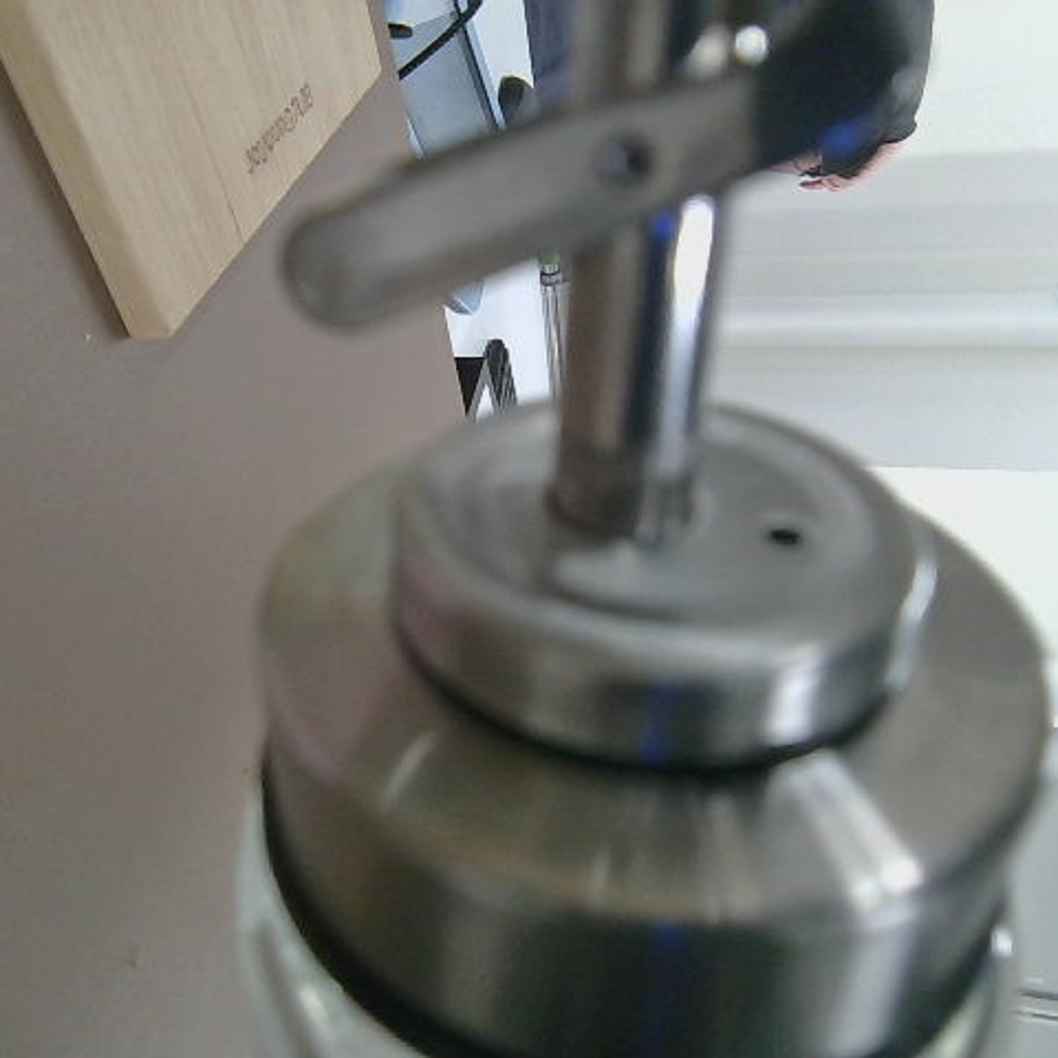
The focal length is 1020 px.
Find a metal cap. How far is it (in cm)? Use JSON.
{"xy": [741, 640], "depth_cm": 10.8}
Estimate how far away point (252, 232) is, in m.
0.40
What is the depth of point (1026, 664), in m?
0.13
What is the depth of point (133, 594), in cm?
37.0
